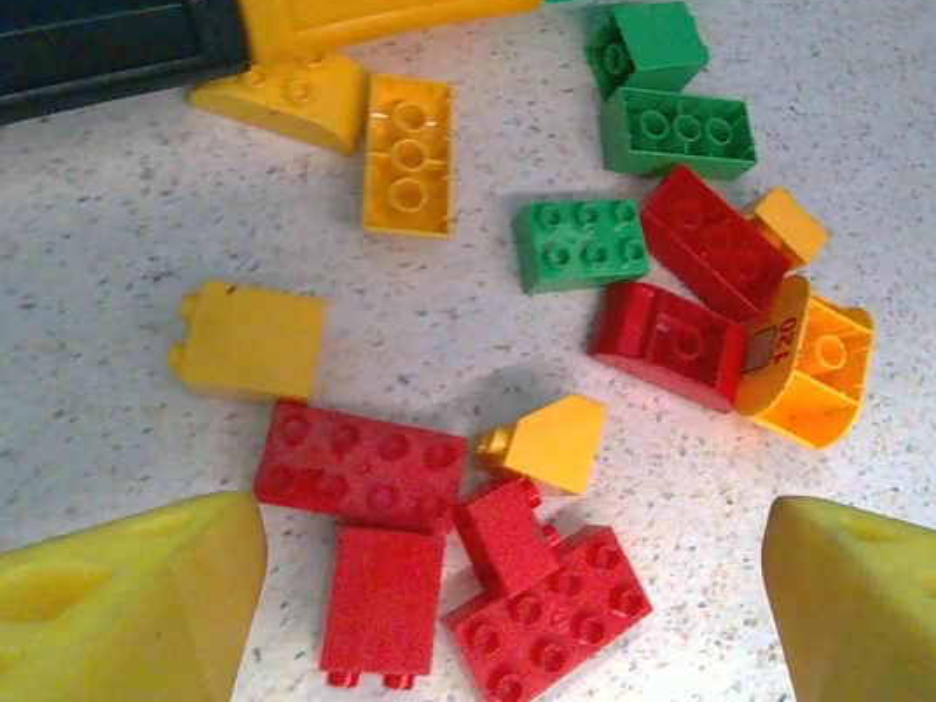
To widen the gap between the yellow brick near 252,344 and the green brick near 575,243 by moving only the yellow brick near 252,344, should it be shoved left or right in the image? Left.
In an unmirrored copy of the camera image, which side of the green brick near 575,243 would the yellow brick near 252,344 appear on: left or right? Left.
